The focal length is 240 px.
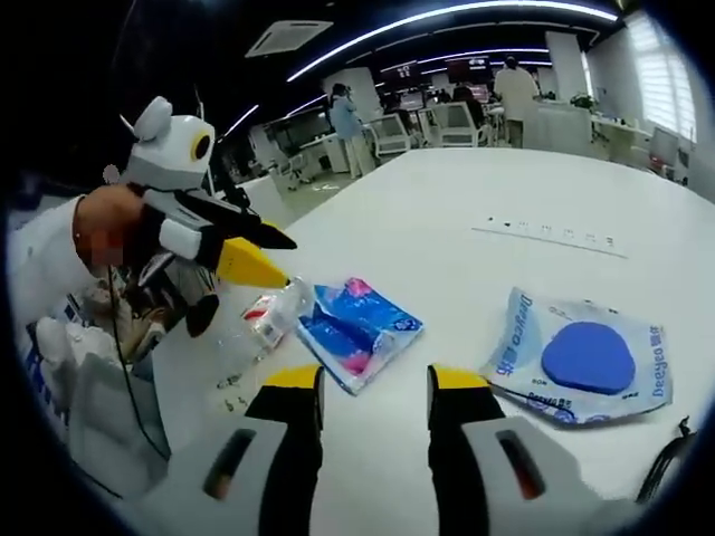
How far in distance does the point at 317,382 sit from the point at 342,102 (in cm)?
359.9

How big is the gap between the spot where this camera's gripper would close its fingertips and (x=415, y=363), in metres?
0.10

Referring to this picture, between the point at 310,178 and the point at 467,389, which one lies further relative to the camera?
the point at 310,178

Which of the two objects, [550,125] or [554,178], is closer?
[554,178]

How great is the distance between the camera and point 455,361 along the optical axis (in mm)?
200

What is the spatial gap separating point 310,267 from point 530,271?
1.154ft

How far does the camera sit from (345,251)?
419 millimetres

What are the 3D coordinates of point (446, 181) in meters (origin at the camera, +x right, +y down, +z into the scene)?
(0.198, -0.206, 0.560)

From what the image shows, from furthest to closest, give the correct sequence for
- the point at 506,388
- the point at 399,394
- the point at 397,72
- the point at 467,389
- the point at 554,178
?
1. the point at 397,72
2. the point at 554,178
3. the point at 399,394
4. the point at 506,388
5. the point at 467,389

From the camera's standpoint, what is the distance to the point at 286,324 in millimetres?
278

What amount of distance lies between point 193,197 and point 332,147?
4.24m

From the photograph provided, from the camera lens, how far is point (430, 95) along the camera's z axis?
2.64 m

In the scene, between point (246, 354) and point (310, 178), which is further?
point (310, 178)

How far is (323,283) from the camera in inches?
14.27

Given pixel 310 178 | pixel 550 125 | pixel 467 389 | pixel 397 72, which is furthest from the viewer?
pixel 310 178

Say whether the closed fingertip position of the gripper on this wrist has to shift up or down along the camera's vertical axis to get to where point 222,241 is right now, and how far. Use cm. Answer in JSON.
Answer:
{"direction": "up", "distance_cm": 6.8}

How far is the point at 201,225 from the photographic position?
0.12 m

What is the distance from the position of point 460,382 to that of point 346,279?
0.28m

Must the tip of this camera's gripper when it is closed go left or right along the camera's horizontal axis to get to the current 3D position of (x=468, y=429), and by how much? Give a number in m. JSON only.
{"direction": "right", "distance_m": 0.016}

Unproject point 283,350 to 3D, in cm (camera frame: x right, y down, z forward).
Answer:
(-11.0, 11.4, 27.1)

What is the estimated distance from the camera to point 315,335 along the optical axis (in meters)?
0.27

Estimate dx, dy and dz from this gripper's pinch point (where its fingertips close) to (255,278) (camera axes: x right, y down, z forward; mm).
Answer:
(-86, -44, 13)

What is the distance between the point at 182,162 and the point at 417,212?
0.41m

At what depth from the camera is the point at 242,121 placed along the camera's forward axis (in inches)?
165.49

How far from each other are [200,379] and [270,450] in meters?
0.34

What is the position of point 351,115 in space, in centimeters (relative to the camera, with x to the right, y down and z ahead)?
(-26.1, -209.6, 291.7)

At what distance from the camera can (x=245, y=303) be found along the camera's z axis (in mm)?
381
